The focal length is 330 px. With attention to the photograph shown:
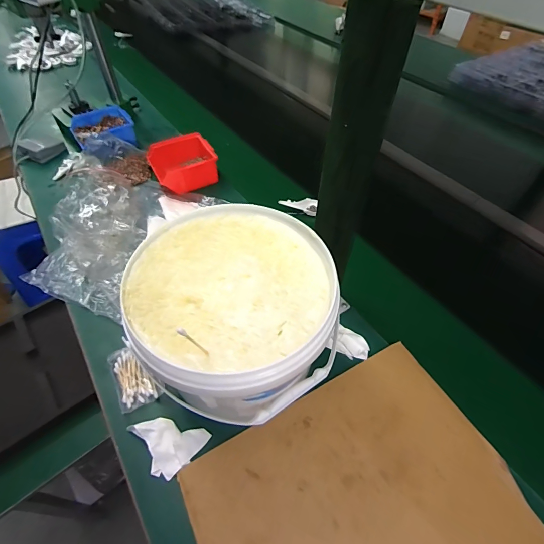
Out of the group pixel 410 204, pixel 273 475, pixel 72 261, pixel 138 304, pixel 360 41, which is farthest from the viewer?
pixel 410 204

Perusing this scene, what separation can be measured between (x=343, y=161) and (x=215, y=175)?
45.3 centimetres

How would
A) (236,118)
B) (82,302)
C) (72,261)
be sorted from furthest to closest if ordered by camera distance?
(236,118) > (72,261) > (82,302)

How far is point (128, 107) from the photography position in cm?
96.5

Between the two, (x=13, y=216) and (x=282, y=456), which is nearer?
(x=282, y=456)

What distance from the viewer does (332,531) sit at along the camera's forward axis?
1.187ft

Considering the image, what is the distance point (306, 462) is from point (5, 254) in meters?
1.265

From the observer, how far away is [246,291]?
358mm

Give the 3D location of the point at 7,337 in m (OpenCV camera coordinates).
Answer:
(-0.603, 0.150, 0.756)

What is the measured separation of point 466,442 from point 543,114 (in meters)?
1.045

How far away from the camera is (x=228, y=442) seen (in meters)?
0.421

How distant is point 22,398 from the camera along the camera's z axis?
2.180ft

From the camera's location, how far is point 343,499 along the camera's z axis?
1.247 feet

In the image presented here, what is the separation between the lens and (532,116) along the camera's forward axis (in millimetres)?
1001

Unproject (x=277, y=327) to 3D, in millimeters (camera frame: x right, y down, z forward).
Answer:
(5, 57, 338)

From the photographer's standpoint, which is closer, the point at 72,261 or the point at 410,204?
the point at 72,261

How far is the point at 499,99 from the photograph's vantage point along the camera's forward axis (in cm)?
102.1

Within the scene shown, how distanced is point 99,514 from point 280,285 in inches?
42.22

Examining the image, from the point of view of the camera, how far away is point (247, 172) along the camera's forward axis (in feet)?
2.829

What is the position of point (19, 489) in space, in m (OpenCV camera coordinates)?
(-0.465, 0.399, 0.610)

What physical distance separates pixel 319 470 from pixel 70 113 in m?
1.034

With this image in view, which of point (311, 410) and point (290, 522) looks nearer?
point (290, 522)

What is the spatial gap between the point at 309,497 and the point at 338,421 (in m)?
0.095
